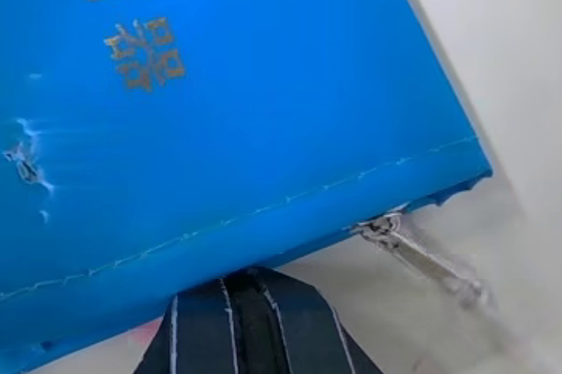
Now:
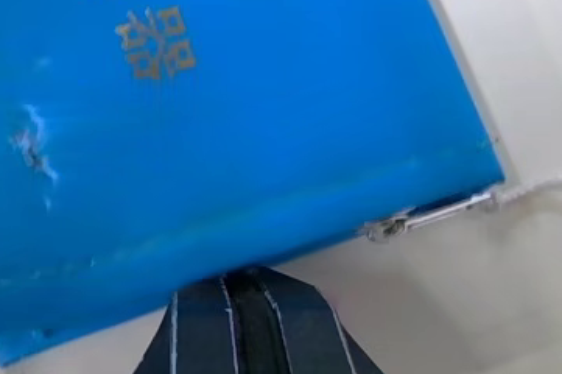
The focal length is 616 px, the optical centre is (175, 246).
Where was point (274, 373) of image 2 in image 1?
on the gripper
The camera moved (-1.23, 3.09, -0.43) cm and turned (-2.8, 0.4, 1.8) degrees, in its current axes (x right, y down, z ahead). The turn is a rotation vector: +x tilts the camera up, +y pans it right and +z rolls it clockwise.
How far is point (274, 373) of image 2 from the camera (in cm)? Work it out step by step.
Match in image 1: it moves with the camera, so can't triangulate
Depth ≈ 7.3 cm
